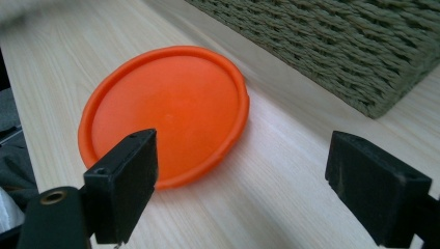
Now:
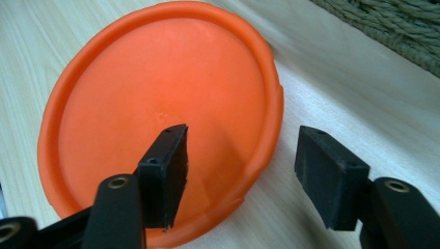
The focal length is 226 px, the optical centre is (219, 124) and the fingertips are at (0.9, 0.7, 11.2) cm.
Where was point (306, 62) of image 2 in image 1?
[265, 87]
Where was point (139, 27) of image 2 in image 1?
[155, 60]
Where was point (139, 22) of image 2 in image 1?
[156, 56]
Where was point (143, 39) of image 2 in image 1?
[158, 68]
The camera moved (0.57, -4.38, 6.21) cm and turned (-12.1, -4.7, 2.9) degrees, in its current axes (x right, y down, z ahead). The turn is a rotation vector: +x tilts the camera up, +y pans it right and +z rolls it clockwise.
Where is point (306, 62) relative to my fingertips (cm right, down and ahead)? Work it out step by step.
Same point in image 1: (265, 87)
Lens distortion: small
With the camera's turn undone = (265, 87) rotated by (12.1, 4.7, -2.9) degrees = (285, 31)
Disparity in y = 31 - 62 = -31 px
Pixels from centre = 31 - 124 = -93 px
Depth = (focal length * move down - pixels from centre * move ahead) / disparity = (226 * (-4.38) - (-93) * 6.21) / (-31) = (-989.88 - (-577.53)) / (-31) = -412.35 / (-31) = 13.3 cm
Right of the camera = (x - centre x) * depth / focal length = (306 - 219) * 13.3 / 226 = 5.1 cm
Down from the camera = (y - centre y) * depth / focal length = (62 - 124) * 13.3 / 226 = -3.6 cm
From the fingertips = (right, down, depth) - fingertips = (5.1, -3.6, 13.3) - (0.9, 0.7, 11.2) = (4.2, -4.3, 2.1) cm
If I closed now, would that point be between the fingertips? no
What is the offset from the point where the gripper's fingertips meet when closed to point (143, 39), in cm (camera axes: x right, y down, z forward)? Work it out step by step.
Same point in image 1: (158, 68)
Lens distortion: small
With the camera's turn undone = (158, 68) rotated by (12.1, 4.7, -2.9) degrees = (170, 18)
Disparity in x = 170 - 143 = 27 px
Pixels from centre = 170 - 219 = -49 px
Depth = (focal length * move right - pixels from centre * move ahead) / disparity = (226 * 0.57 - (-49) * 6.21) / 27 = (128.82 - (-304.29)) / 27 = 433.11 / 27 = 16.0 cm
Right of the camera = (x - centre x) * depth / focal length = (143 - 219) * 16.0 / 226 = -5.4 cm
Down from the camera = (y - centre y) * depth / focal length = (39 - 124) * 16.0 / 226 = -6.0 cm
From the fingertips = (right, down, depth) - fingertips = (-5.4, -6.0, 16.0) - (0.9, 0.7, 11.2) = (-6.3, -6.7, 4.8) cm
If I closed now, would that point be between the fingertips? no
